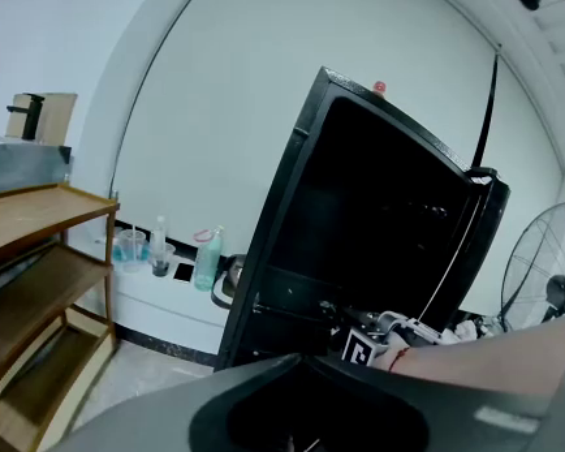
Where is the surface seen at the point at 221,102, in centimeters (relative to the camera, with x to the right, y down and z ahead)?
(-25.3, -52.2, 76.6)

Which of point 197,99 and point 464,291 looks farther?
point 197,99

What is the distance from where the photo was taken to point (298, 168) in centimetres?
27.6

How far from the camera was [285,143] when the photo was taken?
0.809 meters

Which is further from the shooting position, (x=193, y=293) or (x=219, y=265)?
(x=219, y=265)

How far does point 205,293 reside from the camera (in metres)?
0.739

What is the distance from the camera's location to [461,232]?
0.996ft

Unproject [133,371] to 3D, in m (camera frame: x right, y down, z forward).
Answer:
(-0.661, 0.593, 0.592)

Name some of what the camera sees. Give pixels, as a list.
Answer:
- fridge (371, 228)

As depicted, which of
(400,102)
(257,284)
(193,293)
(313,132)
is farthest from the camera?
(400,102)

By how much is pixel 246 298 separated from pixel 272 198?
0.172 metres

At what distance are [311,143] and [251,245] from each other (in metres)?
0.172

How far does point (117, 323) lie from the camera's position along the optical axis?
0.692 metres

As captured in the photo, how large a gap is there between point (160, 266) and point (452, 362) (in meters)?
0.918

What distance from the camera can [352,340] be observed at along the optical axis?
0.220 m

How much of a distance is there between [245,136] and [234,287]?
620 mm

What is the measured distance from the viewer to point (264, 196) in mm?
841

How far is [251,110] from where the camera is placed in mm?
780
